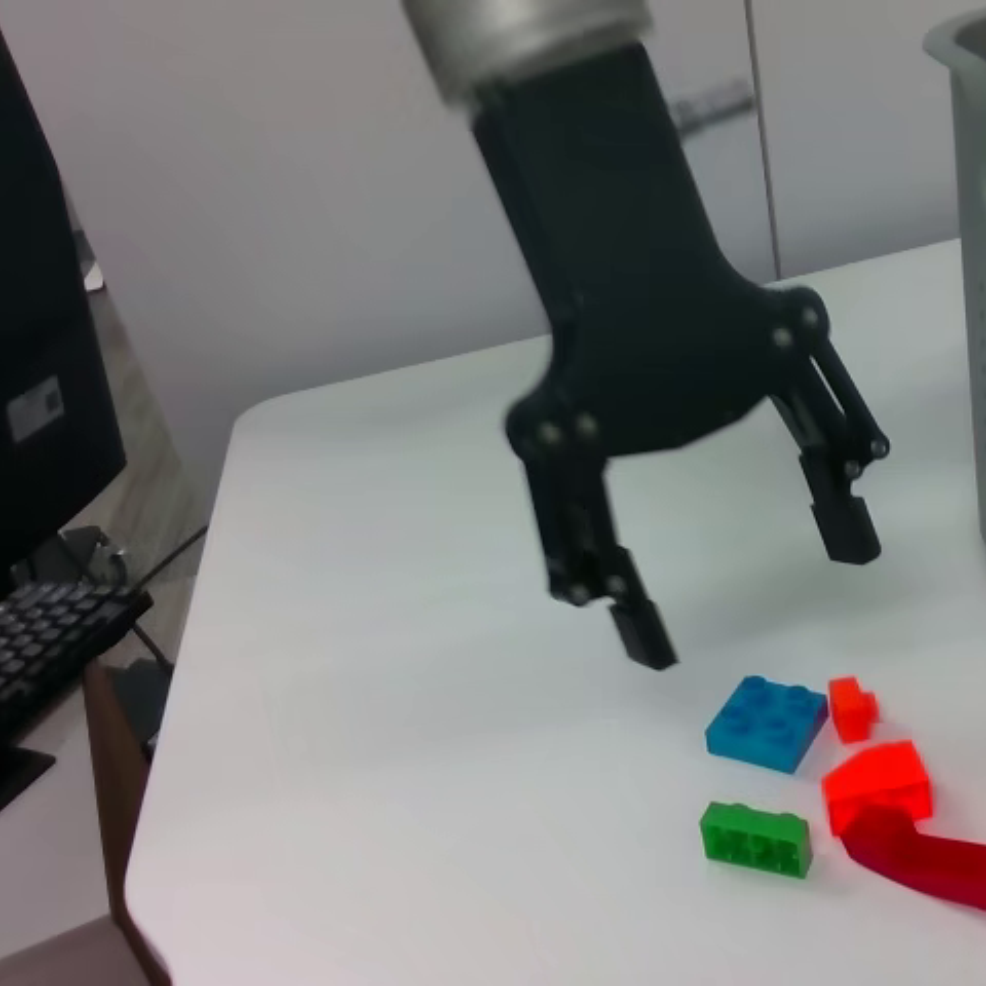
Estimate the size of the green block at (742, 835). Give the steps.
True span: about 3.3 cm
Edges: (701, 827), (810, 849)
Apparent span = sqrt((810 - 701)^2 + (849 - 827)^2) = 111 px
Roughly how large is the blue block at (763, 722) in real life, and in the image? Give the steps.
True span: about 3.3 cm
Edges: (720, 711), (813, 735)
Apparent span = sqrt((813 - 720)^2 + (735 - 711)^2) = 96 px
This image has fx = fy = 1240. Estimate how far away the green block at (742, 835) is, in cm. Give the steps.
Distance = focal length * true span / apparent span = 1240 * 3.3 / 111 = 36.9 cm
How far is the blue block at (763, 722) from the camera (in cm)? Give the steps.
Distance = focal length * true span / apparent span = 1240 * 3.3 / 96 = 42.6 cm
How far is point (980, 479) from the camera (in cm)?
46.4
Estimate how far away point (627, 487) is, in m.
0.581
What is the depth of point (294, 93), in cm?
69.8
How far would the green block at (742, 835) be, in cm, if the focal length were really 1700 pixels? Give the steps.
Distance = focal length * true span / apparent span = 1700 * 3.3 / 111 = 50.5 cm
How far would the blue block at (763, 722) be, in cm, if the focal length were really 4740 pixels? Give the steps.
Distance = focal length * true span / apparent span = 4740 * 3.3 / 96 = 162.9 cm
